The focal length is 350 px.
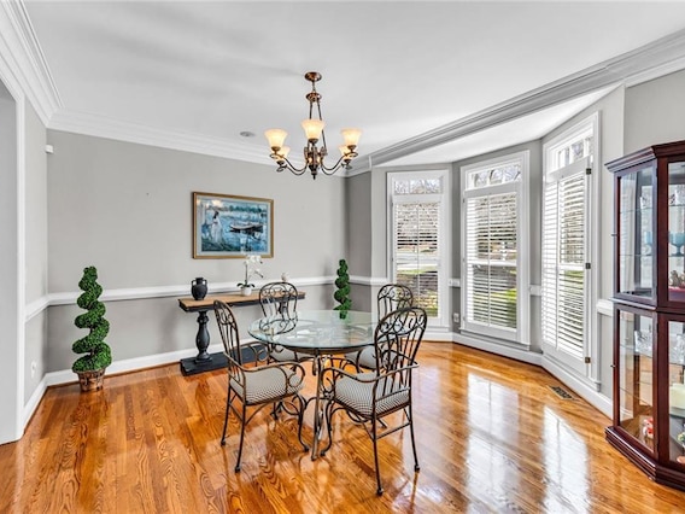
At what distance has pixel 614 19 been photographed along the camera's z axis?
2195 mm

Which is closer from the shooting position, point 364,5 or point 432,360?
point 364,5

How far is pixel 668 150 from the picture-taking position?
84.1 inches

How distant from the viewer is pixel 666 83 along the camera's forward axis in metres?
2.51

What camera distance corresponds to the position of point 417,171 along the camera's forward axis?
517cm

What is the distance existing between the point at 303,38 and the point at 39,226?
280cm

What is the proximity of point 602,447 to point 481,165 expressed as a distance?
130 inches

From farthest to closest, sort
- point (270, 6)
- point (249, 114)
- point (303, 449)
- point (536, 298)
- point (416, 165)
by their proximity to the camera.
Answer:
point (416, 165) > point (536, 298) > point (249, 114) > point (303, 449) > point (270, 6)

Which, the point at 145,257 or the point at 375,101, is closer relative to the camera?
the point at 375,101

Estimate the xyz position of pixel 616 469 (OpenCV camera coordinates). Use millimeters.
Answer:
(1705, 1326, 2259)

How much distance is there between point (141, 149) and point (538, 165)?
4.50 meters

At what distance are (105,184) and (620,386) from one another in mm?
4916

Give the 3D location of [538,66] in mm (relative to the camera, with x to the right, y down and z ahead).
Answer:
(1476, -1437, 2716)

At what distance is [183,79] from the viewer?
2802 millimetres

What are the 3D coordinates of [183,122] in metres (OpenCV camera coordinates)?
(-1.72, -1.45, 3.73)

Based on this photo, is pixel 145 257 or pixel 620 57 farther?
pixel 145 257

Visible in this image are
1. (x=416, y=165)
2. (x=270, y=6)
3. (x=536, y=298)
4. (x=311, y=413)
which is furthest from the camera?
(x=416, y=165)

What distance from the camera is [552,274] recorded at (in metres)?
3.84

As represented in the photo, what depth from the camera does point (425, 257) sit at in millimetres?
5145

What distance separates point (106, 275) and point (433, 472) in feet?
11.8

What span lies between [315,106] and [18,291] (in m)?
2.81

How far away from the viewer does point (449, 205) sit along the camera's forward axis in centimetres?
505

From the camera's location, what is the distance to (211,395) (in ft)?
10.7
